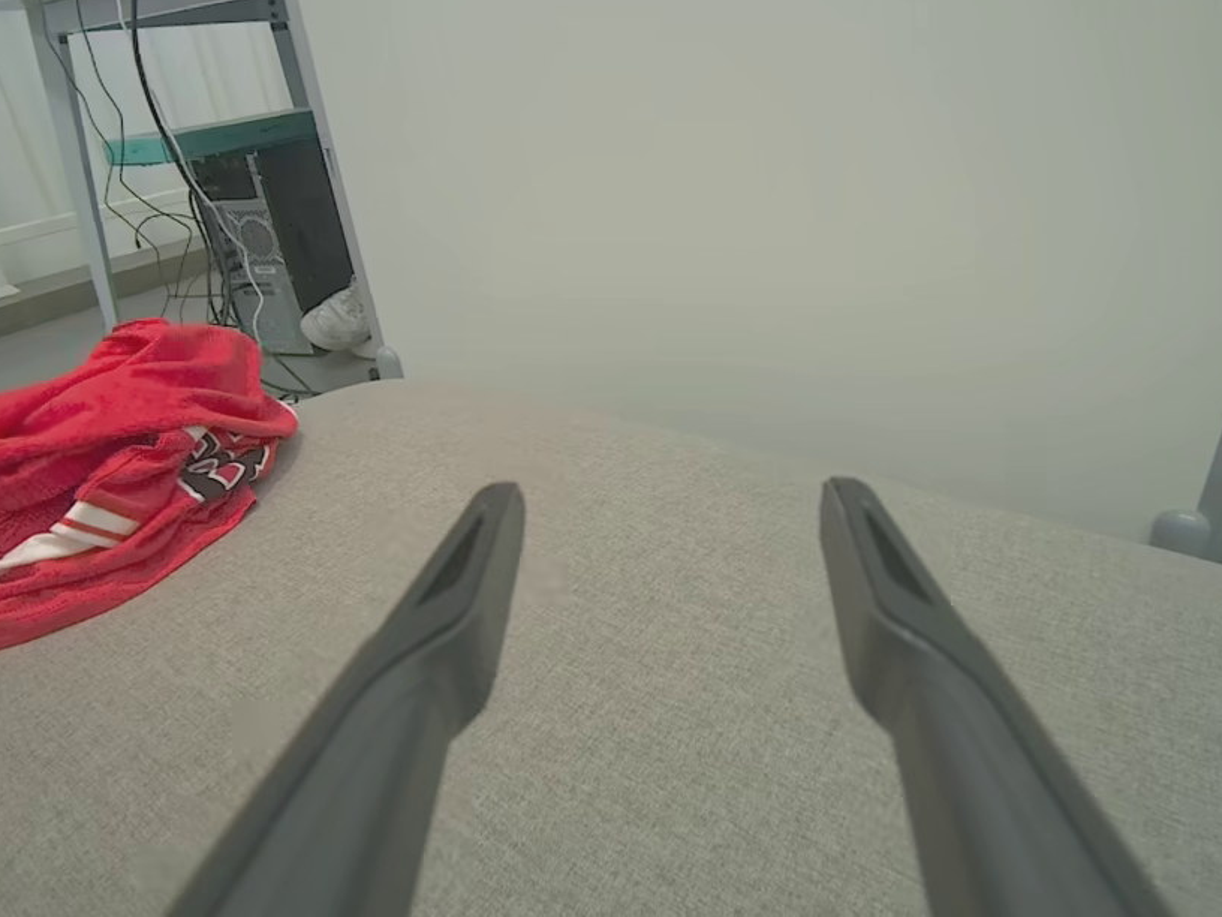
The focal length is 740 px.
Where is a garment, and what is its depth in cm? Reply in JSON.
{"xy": [56, 490], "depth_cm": 35.5}
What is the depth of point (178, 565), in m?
0.380
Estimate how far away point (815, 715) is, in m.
0.267
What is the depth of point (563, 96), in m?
0.728
